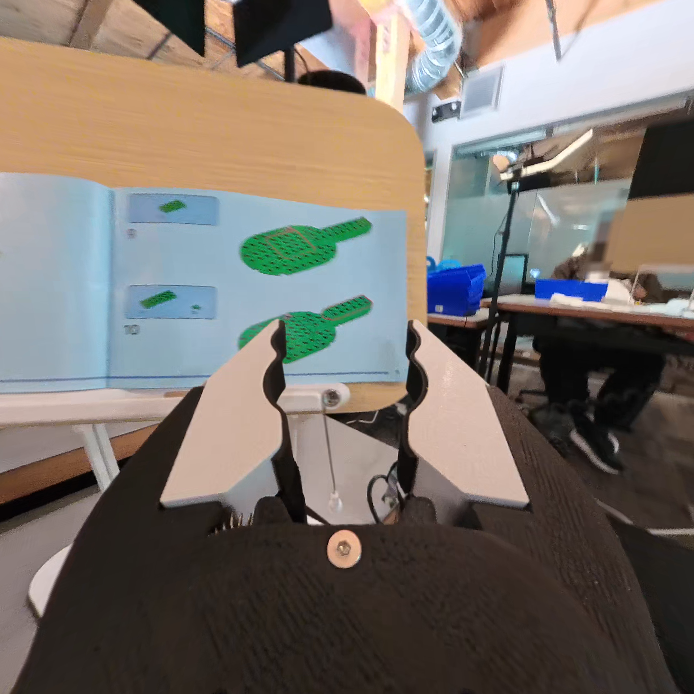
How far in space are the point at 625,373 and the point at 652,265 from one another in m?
0.628

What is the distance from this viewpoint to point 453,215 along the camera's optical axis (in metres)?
3.497

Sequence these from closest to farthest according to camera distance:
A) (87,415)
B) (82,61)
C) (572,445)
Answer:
1. (87,415)
2. (82,61)
3. (572,445)

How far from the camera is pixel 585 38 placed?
2488mm

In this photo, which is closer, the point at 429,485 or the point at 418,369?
the point at 429,485

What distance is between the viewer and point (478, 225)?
3352 mm

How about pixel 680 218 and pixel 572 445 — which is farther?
pixel 572 445

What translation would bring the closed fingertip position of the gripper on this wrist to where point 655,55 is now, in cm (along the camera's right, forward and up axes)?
(240.8, 212.2, 226.7)

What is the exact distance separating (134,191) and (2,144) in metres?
0.075

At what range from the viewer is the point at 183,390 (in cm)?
18.1

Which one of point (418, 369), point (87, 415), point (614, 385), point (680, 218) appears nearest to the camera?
point (418, 369)

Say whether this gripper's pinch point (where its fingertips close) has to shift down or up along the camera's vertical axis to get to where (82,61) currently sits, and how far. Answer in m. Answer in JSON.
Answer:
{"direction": "up", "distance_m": 0.167}

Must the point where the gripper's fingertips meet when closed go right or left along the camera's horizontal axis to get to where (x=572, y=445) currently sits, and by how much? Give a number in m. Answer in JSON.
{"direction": "right", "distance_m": 1.359}

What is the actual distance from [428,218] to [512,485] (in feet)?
13.193

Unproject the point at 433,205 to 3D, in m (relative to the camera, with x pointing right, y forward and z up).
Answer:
(1.057, 3.540, 1.725)

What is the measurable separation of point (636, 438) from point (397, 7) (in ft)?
11.363

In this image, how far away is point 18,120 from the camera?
17.6cm

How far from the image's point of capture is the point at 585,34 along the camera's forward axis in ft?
8.153

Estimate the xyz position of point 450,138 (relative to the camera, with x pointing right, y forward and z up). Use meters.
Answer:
(1.170, 3.290, 2.350)

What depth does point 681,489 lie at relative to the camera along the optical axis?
142.5cm

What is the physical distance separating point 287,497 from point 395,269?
0.221m

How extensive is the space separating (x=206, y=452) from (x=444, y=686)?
60mm

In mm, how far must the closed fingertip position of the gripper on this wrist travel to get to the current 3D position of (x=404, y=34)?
3256

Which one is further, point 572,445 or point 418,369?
point 572,445

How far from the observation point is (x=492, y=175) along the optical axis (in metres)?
3.283

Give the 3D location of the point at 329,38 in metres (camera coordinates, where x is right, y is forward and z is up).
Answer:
(-0.128, 2.175, 2.307)

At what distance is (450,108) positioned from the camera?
3157 millimetres
